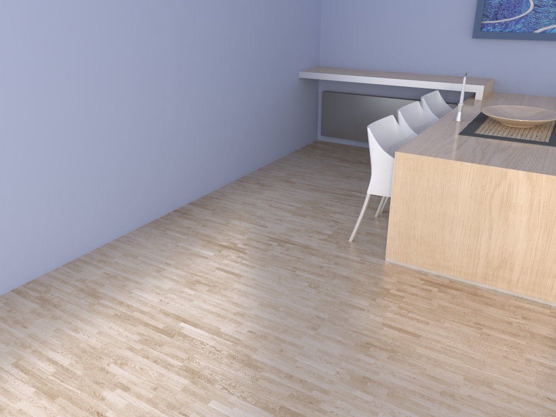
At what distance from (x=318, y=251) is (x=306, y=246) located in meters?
0.10

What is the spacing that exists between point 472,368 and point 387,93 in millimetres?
3498

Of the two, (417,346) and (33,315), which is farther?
(33,315)

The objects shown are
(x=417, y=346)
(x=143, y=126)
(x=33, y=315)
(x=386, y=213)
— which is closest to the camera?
(x=417, y=346)

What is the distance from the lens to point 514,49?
432 centimetres

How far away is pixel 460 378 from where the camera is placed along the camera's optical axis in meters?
2.10

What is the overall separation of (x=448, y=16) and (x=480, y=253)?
9.08 feet

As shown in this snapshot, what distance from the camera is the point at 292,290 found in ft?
9.03

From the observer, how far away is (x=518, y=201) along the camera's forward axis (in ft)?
8.22

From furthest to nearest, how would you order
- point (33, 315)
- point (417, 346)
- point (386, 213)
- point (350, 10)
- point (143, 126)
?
point (350, 10) → point (386, 213) → point (143, 126) → point (33, 315) → point (417, 346)

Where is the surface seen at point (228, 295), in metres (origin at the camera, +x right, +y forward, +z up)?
(-0.28, 2.71, -0.49)

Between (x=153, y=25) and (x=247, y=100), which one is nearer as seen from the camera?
(x=153, y=25)

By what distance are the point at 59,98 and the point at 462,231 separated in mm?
2426

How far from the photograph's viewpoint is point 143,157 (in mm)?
3416

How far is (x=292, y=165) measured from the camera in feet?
15.8

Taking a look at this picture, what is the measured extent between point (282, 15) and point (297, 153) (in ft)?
4.61

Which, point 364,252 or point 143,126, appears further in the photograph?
point 143,126

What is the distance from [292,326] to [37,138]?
1.76 meters

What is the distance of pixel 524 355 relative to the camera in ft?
7.34

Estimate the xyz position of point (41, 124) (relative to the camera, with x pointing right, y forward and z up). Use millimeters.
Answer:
(-1333, 2715, 473)

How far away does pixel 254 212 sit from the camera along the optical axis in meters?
3.77

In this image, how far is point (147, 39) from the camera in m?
3.23

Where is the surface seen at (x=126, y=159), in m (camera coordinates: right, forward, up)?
(-1.03, 3.29, 0.34)
